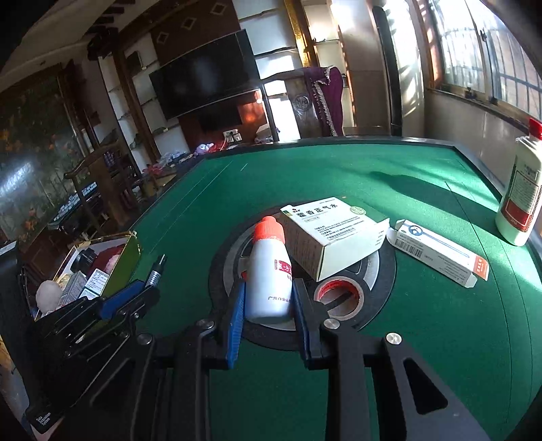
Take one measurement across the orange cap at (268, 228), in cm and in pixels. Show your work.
Actual size ~ 1.9 cm
Endpoints: (255, 228), (283, 230)
Size in the image = sqrt((283 - 255)**2 + (230 - 228)**2) = 28 px
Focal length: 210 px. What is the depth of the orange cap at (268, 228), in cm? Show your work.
Depth = focal length * actual size / size in the image = 210 * 1.9 / 28 = 14.2 cm
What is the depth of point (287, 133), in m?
2.028
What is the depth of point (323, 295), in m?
0.199
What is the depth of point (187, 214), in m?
0.405
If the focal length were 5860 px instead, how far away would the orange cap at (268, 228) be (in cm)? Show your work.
Depth = focal length * actual size / size in the image = 5860 * 1.9 / 28 = 397.6 cm
